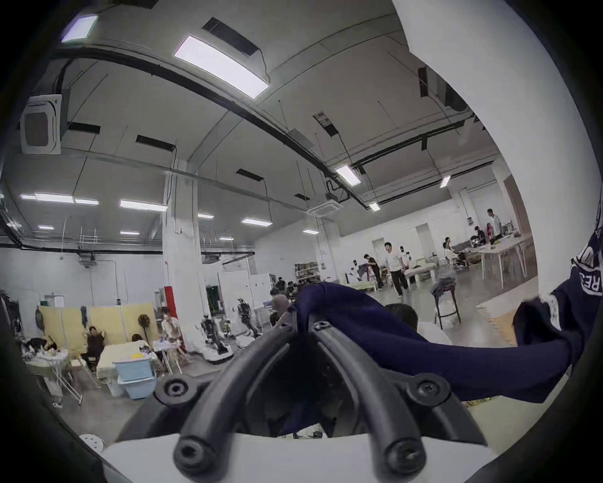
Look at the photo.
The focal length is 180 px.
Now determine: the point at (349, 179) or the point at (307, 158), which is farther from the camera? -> the point at (349, 179)
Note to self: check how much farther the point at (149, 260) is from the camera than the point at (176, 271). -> 255 cm
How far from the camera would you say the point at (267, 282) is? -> 591 cm
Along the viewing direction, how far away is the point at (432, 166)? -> 690 cm
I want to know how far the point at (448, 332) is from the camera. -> 184 cm
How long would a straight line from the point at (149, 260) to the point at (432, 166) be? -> 1426 cm
